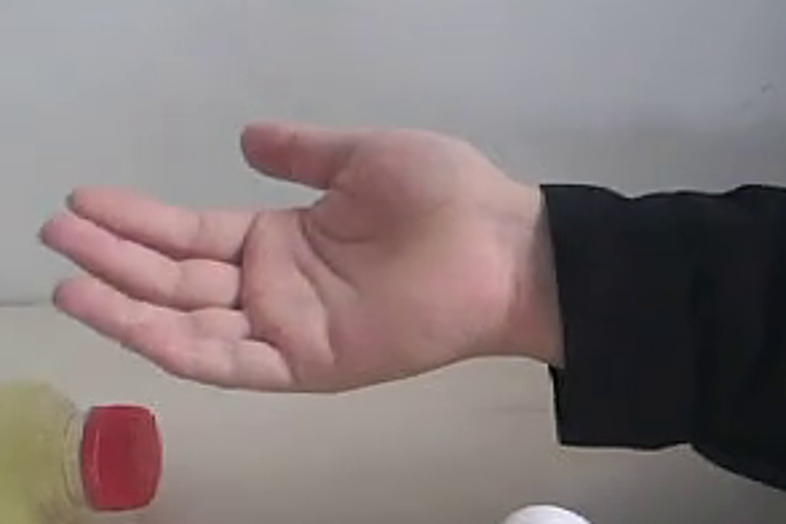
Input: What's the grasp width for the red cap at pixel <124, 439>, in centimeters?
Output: ~3.1 centimeters.
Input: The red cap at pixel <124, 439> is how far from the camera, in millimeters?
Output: ~496 millimeters.
